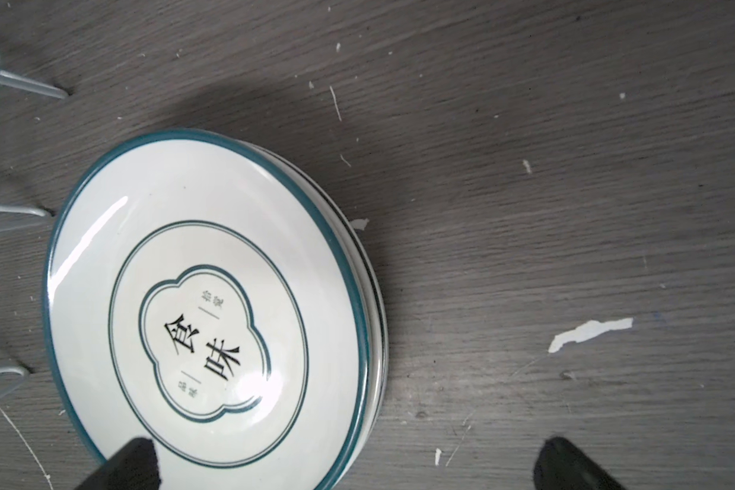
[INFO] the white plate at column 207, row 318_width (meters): 0.175
